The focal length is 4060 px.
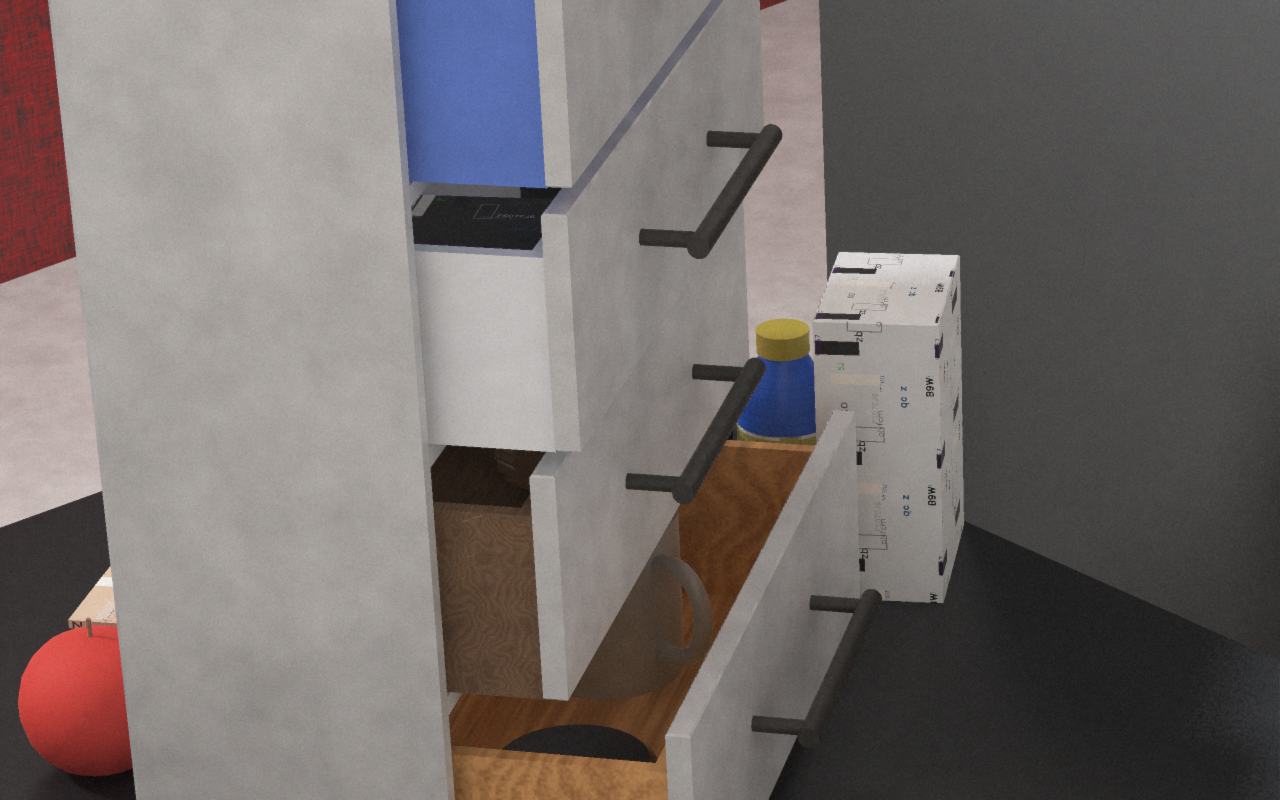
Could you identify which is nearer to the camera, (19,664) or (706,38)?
(706,38)

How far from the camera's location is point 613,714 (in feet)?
6.945

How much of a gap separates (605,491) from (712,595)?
0.339 metres

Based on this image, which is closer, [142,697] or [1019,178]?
[142,697]

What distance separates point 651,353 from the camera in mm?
1978

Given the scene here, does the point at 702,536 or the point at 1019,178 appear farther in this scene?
the point at 1019,178

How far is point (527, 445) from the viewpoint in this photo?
182.1 cm

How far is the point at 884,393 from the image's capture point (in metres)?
2.196

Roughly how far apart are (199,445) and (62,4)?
21.3cm

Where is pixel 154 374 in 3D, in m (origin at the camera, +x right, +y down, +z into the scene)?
(-0.220, -0.012, 1.836)

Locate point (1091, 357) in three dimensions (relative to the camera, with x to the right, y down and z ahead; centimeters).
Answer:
(28.9, -2.7, 260.3)

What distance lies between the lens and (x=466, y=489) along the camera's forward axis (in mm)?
2079

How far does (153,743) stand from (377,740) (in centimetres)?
11.3

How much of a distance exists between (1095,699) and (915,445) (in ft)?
0.576

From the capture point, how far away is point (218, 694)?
6.228ft

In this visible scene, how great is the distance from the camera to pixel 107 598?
219.2 centimetres

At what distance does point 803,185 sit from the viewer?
5.145 meters

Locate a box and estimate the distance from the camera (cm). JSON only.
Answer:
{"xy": [898, 412], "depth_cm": 219.9}
